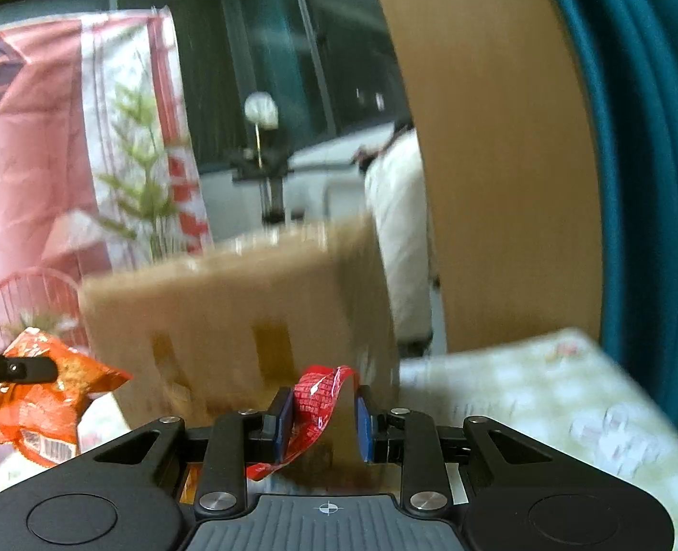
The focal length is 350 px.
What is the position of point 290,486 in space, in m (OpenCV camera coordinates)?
(-0.040, 0.176, 0.262)

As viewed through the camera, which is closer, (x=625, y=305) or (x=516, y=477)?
(x=516, y=477)

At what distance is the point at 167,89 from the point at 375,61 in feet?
3.07

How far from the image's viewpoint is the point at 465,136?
0.56 m

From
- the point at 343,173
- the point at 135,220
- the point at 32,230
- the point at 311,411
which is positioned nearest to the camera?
the point at 311,411

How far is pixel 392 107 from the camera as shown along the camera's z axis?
150.1 centimetres

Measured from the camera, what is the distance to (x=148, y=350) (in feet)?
0.97

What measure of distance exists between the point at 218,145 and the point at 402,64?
1503 millimetres

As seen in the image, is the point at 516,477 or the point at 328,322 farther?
the point at 328,322

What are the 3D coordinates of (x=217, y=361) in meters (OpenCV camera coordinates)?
(-0.099, 0.069, 0.276)

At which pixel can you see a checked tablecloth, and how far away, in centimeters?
[557,399], 33.9 centimeters

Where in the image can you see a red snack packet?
[315, 404]

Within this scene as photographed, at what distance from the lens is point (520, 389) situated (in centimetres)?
38.0

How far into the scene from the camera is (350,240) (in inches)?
9.97

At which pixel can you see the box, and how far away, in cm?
(240, 323), 26.0 cm

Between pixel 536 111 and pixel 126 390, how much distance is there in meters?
0.68

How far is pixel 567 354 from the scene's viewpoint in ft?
1.41

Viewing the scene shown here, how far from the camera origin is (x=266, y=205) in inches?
59.48

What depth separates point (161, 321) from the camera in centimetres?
28.1

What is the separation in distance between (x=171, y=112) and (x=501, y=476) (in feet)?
4.75
